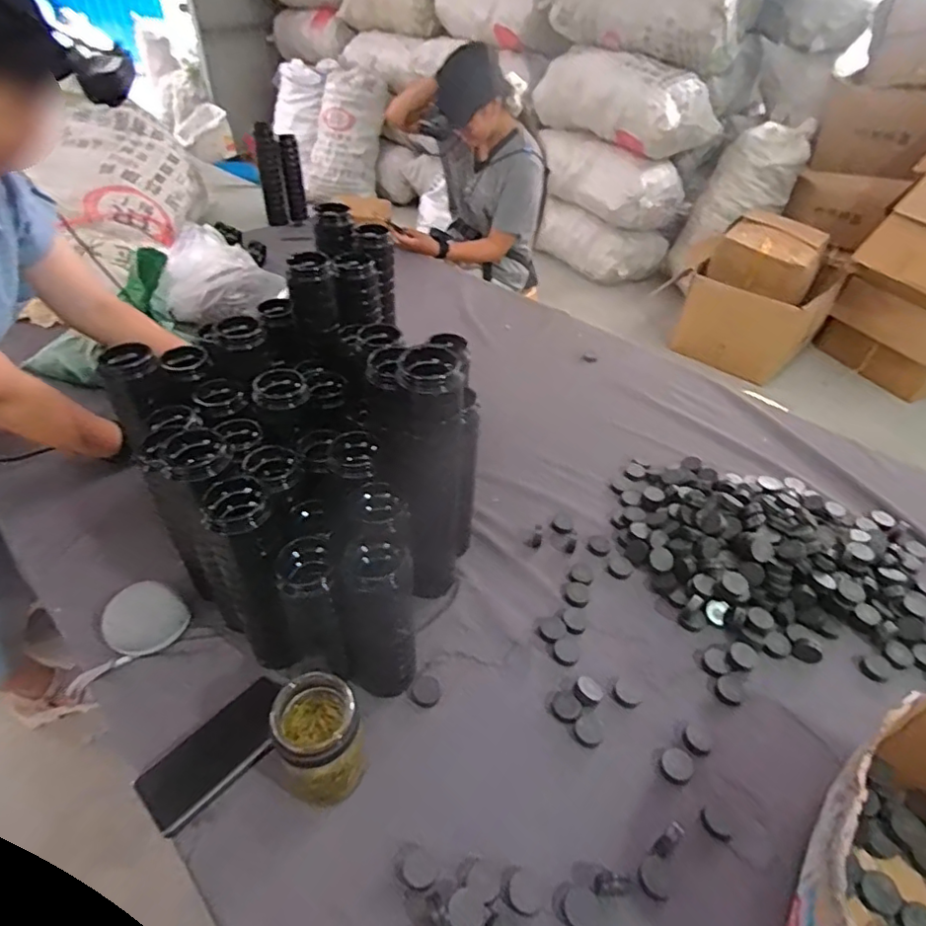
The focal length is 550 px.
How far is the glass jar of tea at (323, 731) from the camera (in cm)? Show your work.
Edges: (317, 672), (317, 805)
Physical size across the line of sight ≈ 13.2 cm
Size in the image = 805 - 672 = 133 px
Depth = focal length · physical size / size in the image = 550 · 13.2 / 133 = 54.6 cm
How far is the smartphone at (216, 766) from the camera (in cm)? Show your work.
Edges: (142, 804), (280, 686)
Physical size across the line of sight ≈ 19.2 cm
Size in the image = √((280 - 142)² + (804 - 686)²) = 182 px
Depth = focal length · physical size / size in the image = 550 · 19.2 / 182 = 58.0 cm
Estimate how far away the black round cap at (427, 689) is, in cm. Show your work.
Edges: (424, 674), (424, 708)
Physical size across the line of sight ≈ 4.0 cm
Size in the image = 708 - 674 = 34 px
Depth = focal length · physical size / size in the image = 550 · 4.0 / 34 = 64.7 cm
